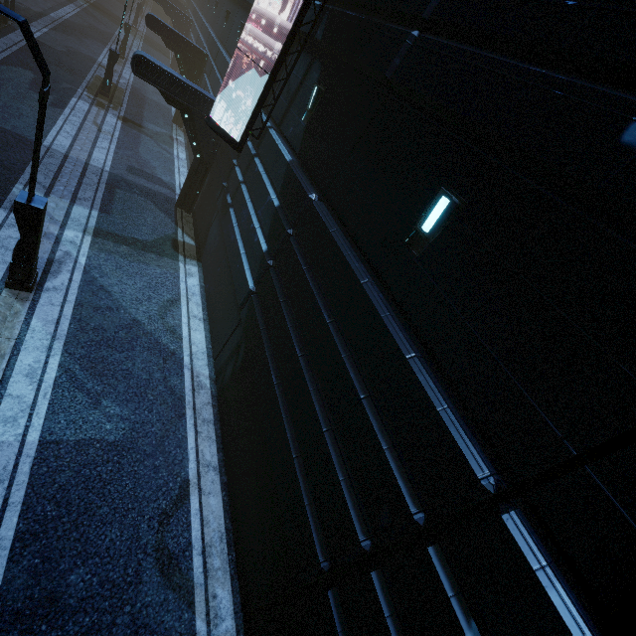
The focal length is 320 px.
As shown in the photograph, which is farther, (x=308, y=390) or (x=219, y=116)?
(x=219, y=116)

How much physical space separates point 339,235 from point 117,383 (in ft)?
21.0

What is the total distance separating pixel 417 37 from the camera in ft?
17.5

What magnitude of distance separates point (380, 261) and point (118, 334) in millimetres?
7458

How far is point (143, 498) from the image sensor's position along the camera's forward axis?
644 cm

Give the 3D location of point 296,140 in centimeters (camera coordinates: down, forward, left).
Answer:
(-468, 840, 56)

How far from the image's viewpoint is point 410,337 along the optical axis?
4434 mm

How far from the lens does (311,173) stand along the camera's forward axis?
7.43 metres

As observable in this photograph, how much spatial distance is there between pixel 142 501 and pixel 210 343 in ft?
15.9

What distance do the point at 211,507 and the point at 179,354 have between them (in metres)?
4.24

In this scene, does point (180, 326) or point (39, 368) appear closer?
point (39, 368)

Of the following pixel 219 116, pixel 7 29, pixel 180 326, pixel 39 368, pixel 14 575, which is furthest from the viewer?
pixel 7 29

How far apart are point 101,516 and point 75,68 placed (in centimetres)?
2563

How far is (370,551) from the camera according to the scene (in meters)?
4.05

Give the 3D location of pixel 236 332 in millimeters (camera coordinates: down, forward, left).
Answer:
(404, 8922, 2300)

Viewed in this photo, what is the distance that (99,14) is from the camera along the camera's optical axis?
3234 cm

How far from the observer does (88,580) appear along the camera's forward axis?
5.24 meters

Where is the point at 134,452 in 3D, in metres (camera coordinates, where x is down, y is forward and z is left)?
(2.93, 6.91, 3.99)

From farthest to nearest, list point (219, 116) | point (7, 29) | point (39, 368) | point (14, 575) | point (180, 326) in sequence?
point (7, 29) → point (219, 116) → point (180, 326) → point (39, 368) → point (14, 575)

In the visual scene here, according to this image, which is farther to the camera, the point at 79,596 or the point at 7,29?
the point at 7,29

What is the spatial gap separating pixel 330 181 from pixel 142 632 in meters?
8.75

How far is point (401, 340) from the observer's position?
428 centimetres

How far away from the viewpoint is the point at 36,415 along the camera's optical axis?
6.36 meters
